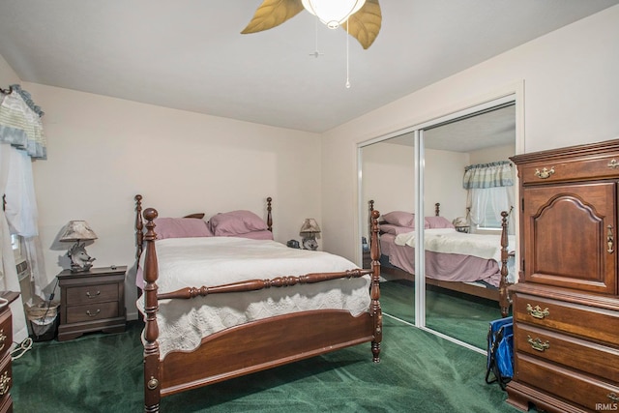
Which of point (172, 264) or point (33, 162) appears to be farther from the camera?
point (33, 162)

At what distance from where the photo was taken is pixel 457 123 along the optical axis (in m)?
2.88

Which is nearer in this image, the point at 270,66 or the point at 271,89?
the point at 270,66

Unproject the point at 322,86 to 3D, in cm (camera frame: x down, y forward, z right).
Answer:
(-120, 306, 13)

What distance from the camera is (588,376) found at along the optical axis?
5.25 feet

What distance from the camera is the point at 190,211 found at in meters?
3.79

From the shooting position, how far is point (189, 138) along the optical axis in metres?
3.81

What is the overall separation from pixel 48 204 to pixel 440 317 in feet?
13.6

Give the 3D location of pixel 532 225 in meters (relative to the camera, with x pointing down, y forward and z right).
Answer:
(0.12, 1.88, 1.37)

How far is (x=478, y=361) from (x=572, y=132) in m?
1.81

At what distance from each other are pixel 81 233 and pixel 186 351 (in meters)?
1.99

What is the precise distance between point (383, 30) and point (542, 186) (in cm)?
143

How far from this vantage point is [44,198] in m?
3.10

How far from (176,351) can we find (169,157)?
261 cm

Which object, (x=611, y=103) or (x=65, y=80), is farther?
(x=65, y=80)

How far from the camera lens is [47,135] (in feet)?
10.2

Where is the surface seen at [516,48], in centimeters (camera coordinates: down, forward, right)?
(-119, 232, 157)

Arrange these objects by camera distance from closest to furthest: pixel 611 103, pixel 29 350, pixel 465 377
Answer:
pixel 611 103 < pixel 465 377 < pixel 29 350

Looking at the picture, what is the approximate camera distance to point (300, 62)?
256 centimetres

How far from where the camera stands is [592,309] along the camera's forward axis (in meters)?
1.60

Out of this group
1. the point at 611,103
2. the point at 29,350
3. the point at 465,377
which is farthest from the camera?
the point at 29,350

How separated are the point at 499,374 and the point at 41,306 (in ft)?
12.7

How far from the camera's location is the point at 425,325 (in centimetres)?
318
